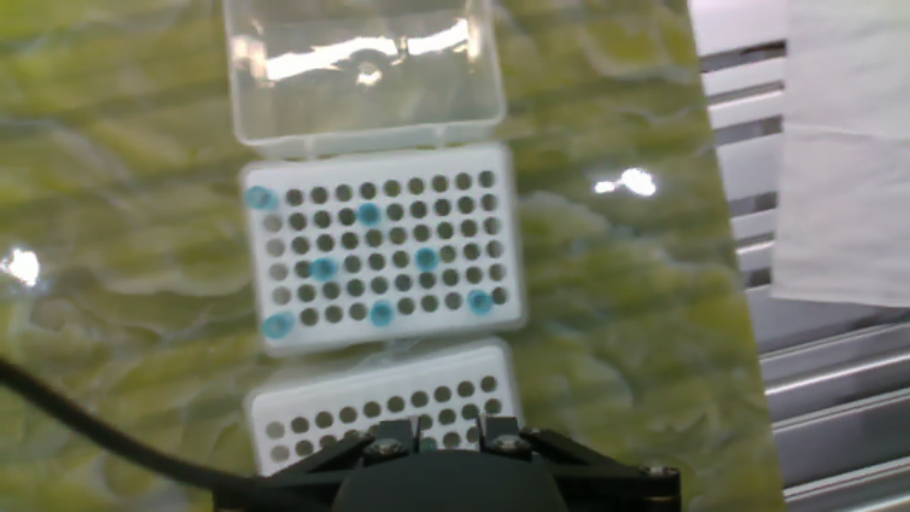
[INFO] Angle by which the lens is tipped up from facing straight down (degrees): 5 deg
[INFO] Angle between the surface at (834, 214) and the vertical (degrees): 90 deg
